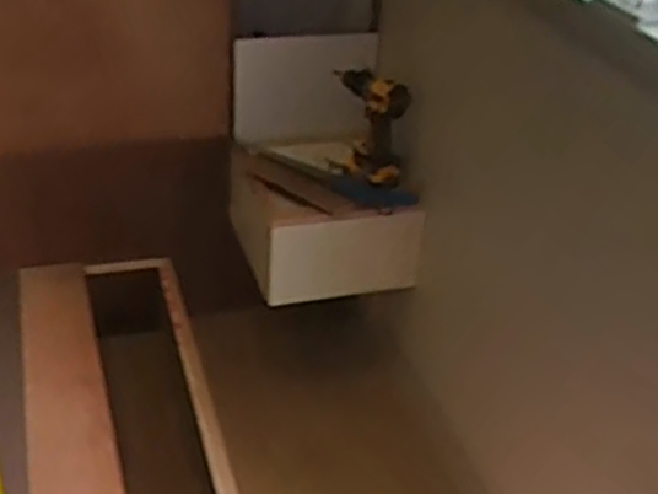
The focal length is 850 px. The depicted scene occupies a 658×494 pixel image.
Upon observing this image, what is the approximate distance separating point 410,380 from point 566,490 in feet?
1.279

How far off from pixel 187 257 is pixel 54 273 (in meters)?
0.292

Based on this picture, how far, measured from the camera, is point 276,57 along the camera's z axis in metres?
1.804

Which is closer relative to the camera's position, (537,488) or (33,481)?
(33,481)

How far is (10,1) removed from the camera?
1727mm

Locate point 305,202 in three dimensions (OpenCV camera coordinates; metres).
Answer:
(-0.048, -0.089, 1.692)

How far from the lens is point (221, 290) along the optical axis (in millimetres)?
1955

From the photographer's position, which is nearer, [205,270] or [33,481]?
[33,481]

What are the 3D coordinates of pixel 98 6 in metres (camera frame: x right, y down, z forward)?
(-0.472, -0.493, 1.742)

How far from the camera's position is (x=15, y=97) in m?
1.804

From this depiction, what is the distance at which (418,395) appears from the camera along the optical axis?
1802 mm

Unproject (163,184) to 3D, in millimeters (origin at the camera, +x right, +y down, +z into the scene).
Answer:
(-367, -138, 1888)

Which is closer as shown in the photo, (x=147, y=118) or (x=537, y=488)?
(x=537, y=488)

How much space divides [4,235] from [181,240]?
0.399 metres

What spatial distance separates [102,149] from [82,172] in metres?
0.074

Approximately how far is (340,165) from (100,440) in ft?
2.488

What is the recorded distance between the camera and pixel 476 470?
1683 millimetres

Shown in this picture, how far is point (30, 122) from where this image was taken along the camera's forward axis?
1.829m

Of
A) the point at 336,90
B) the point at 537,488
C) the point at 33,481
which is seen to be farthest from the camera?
the point at 336,90

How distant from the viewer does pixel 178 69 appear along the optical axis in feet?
5.892

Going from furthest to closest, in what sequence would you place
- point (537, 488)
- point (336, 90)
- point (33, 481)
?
point (336, 90) → point (537, 488) → point (33, 481)

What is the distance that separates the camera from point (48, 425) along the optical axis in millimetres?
1526

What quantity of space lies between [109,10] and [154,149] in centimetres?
30.3
